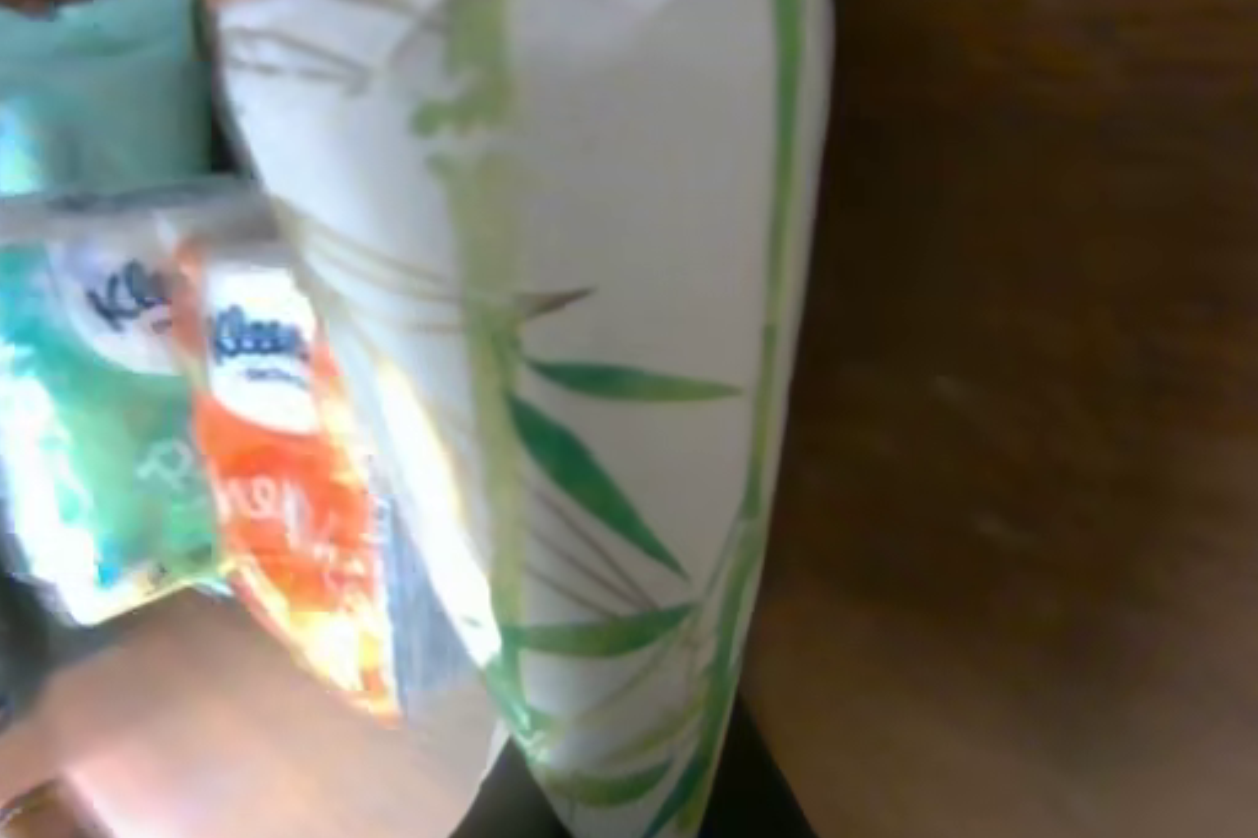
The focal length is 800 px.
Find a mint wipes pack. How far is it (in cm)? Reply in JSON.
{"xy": [79, 391], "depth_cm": 13.0}
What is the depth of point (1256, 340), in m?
0.06
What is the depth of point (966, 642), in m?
0.09
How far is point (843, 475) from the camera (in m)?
0.09
